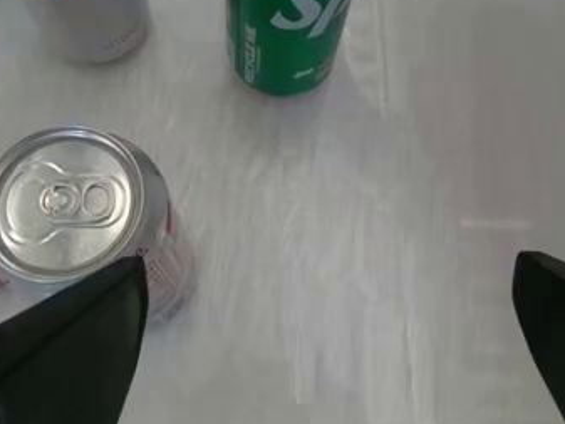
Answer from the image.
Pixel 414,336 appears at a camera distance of 29 centimeters.
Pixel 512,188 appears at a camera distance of 32 centimeters.
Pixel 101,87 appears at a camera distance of 33 centimeters.
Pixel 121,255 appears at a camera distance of 17 centimeters.
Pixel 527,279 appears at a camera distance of 10 centimeters.
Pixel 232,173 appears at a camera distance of 31 centimeters.
